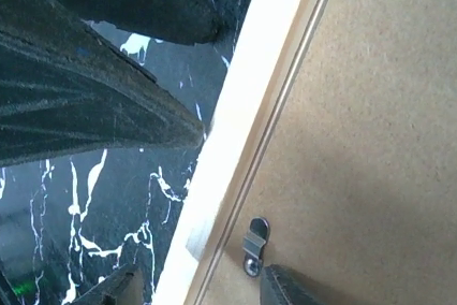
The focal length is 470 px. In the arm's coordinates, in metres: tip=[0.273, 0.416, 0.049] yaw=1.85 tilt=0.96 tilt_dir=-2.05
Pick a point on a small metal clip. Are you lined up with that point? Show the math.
Small metal clip: at (258, 235)
Spot straight below the gripper: (237, 260)
Offset right in the image ≈ 0.011 m
Offset up in the image ≈ 0.012 m
Image right, in the arm's axes = (cos(yaw), sin(yaw)) = (cos(1.85), sin(1.85)) = (-0.276, 0.961)
Image up, in the arm's axes = (-sin(yaw), cos(yaw)) = (-0.961, -0.276)
Move = offset right × image right + offset up × image up = 0.011 × (-0.276, 0.961) + 0.012 × (-0.961, -0.276) = (-0.015, 0.007) m
New position = tip + move = (0.273, 0.416) + (-0.015, 0.007) = (0.258, 0.423) m
Distance to move = √((-0.015)² + 0.007²) = 0.017 m
Lined up (within 0.02 m)? 0.017 < 0.02, so yes
